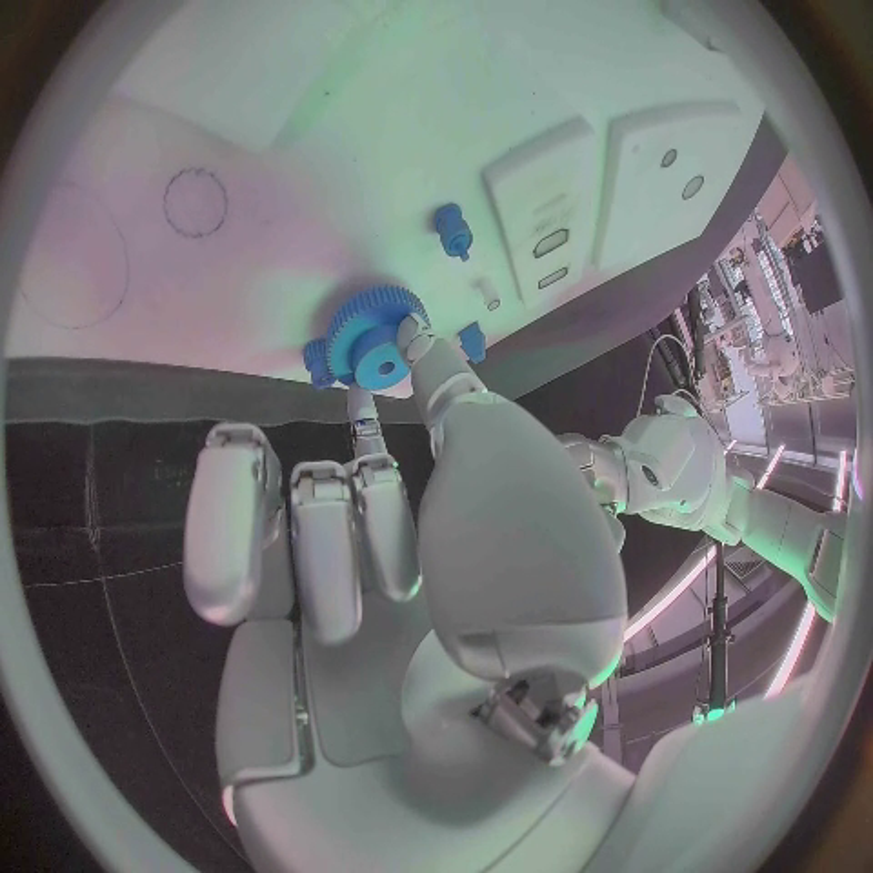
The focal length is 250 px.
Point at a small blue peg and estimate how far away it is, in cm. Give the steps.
Location: (451, 226)
Opposite edges: (443, 206), (465, 260)
Size in pixels = √((465 - 443)² + (260 - 206)²) = 58 px
Physical size ≈ 2.3 cm
Distance = focal length × physical size / size in pixels = 250 × 2.3 / 58 = 9.9 cm
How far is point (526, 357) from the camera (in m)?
0.33
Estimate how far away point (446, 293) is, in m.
0.15
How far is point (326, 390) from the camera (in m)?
0.21
